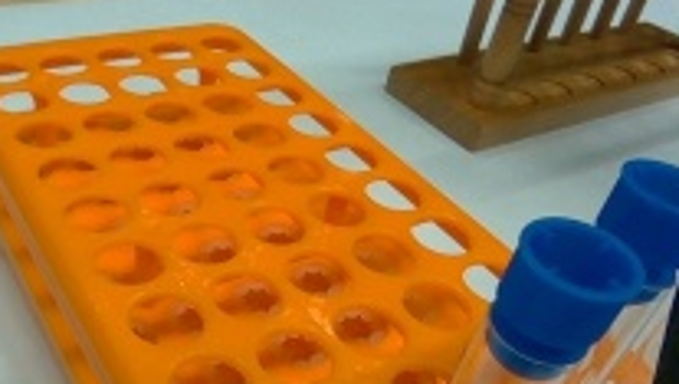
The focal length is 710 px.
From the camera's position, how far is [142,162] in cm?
22.5

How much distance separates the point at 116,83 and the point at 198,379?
0.450 ft

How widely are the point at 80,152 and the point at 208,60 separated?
0.084 meters

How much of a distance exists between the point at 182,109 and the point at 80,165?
0.165ft

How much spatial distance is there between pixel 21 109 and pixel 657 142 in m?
0.332

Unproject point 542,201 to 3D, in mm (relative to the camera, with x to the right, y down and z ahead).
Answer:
(91, 6, 344)

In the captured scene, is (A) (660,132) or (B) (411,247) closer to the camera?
(B) (411,247)

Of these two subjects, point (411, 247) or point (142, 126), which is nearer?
point (411, 247)

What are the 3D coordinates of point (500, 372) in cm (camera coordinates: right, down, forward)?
(2.4, 2.7, 10.9)

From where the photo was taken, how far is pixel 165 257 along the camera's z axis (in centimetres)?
18.4

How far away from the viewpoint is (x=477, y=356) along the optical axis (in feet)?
0.371

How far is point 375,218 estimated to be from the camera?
0.217 meters

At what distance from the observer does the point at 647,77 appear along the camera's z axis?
1.494 feet

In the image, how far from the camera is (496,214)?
12.91 inches

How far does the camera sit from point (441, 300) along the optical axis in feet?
0.652

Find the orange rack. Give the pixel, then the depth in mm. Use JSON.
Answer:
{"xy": [227, 287], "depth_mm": 182}

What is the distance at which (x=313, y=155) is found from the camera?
0.240 m

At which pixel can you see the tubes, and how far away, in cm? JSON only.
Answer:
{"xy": [562, 287], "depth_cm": 9.6}

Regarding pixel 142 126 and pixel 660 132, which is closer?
pixel 142 126
